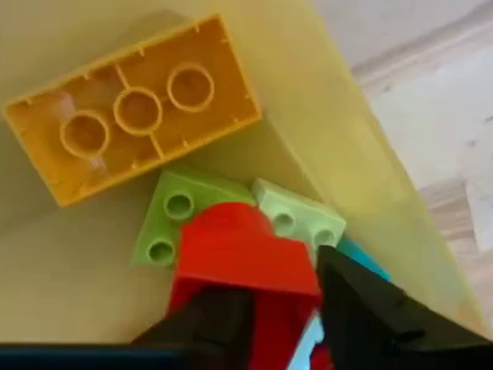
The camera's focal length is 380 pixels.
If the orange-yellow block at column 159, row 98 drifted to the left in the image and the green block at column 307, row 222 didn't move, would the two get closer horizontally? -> no
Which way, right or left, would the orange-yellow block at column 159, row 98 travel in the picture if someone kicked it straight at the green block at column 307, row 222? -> right
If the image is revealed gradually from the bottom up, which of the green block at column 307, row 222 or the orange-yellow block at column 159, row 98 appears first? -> the green block
